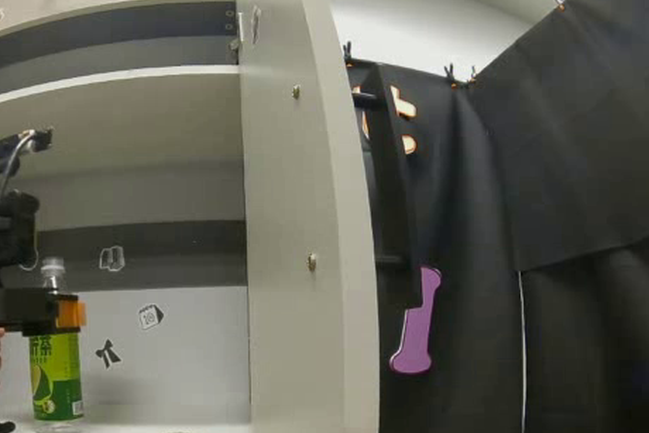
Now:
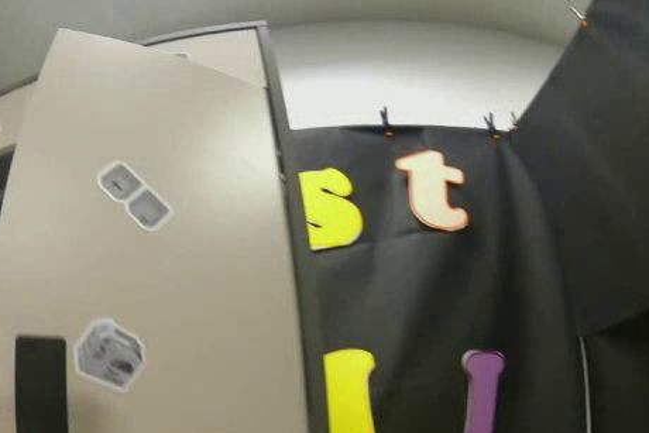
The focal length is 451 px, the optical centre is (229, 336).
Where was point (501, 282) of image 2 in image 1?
[443, 211]
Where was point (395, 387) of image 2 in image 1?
hidden
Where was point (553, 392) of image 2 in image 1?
[490, 315]
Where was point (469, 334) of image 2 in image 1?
[415, 253]
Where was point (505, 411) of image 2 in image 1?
[441, 326]
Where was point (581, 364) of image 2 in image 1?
[517, 293]
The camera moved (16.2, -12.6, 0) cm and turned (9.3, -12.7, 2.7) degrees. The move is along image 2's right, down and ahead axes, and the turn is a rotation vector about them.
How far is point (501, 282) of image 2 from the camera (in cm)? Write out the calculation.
In image 1: (443, 211)
Lens distortion: too large to triangulate
Depth ≈ 130.0 cm
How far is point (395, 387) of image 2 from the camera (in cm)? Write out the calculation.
In image 1: hidden, so can't triangulate
Depth ≈ 117.6 cm
